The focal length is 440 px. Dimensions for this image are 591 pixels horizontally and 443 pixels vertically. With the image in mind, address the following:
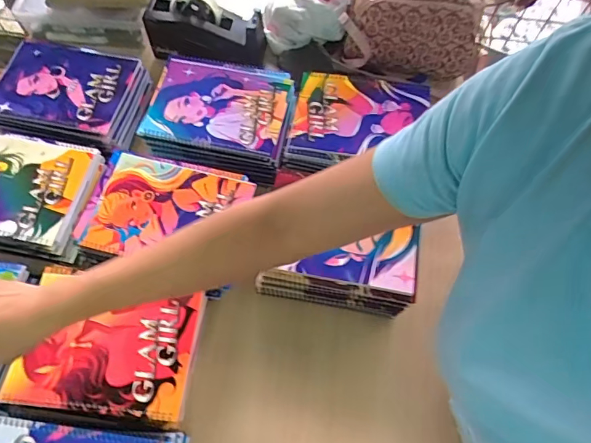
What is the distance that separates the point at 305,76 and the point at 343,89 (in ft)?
0.225

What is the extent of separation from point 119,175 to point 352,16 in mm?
485

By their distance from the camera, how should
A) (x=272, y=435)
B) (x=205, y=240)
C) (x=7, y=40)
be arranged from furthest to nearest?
(x=7, y=40), (x=272, y=435), (x=205, y=240)

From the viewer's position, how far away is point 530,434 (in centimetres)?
25.7

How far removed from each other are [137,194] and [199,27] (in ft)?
1.173

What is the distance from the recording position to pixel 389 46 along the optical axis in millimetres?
796

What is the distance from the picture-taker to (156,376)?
0.488 meters

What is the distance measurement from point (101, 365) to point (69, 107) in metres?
0.395

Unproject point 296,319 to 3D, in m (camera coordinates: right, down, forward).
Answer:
(0.001, 0.137, 0.610)

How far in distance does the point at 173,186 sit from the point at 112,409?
0.948ft

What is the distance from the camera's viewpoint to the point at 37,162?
2.020ft

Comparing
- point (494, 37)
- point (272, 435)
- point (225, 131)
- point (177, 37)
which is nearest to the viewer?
point (272, 435)

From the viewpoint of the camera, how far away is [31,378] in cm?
48.0

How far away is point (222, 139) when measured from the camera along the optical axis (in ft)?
2.098

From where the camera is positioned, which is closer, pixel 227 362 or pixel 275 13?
pixel 227 362

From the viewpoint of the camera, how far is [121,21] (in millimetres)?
816

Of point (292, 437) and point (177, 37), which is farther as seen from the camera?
point (177, 37)

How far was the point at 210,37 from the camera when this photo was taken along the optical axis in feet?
2.588

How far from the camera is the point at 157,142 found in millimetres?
662

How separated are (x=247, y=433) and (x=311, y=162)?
0.381 m

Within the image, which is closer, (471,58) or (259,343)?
(259,343)

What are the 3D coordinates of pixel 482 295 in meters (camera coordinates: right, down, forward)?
(0.116, 0.046, 0.276)

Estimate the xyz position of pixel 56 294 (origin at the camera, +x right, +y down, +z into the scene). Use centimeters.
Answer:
(-20.7, 6.3, 37.3)
